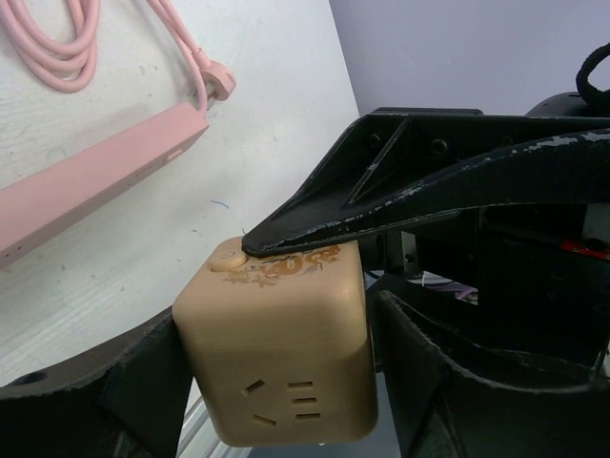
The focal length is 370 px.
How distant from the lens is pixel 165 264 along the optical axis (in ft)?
1.014

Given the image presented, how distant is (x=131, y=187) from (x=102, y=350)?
0.228 m

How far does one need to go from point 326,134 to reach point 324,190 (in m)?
0.465

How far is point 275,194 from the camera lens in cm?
45.6

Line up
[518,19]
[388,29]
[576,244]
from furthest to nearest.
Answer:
[388,29]
[518,19]
[576,244]

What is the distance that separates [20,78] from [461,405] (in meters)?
0.294

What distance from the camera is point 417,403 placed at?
0.084 metres

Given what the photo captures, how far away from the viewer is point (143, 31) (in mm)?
310

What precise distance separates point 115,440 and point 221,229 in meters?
0.306

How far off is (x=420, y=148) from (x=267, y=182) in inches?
12.31

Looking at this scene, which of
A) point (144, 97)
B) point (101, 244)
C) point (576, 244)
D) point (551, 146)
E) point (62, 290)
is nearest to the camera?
point (551, 146)

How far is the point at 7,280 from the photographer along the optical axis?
21.5 cm

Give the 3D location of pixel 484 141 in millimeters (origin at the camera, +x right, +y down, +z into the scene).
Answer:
(60, -31, 129)

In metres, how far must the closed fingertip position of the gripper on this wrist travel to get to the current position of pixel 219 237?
0.234

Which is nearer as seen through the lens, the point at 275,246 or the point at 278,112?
the point at 275,246

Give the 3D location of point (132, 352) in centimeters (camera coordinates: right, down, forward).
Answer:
(-4.1, 2.8, 8.5)

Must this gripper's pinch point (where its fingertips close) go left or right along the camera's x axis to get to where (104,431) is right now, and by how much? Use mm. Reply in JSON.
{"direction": "left", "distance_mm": 30}

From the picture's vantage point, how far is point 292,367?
0.108m

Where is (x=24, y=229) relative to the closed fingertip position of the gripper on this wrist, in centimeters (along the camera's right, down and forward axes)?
(-13.5, -2.6, 3.6)

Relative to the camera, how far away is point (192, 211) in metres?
0.339

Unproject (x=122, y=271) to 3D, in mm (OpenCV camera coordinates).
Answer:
(-141, 29, 276)

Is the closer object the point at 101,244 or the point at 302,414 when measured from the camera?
the point at 302,414

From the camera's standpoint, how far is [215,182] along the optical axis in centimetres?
36.9

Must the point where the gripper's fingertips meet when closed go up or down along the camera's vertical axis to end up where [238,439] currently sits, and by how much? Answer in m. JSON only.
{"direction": "down", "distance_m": 0.043}

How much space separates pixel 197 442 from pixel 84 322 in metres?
0.150

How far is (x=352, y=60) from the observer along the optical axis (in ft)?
2.393
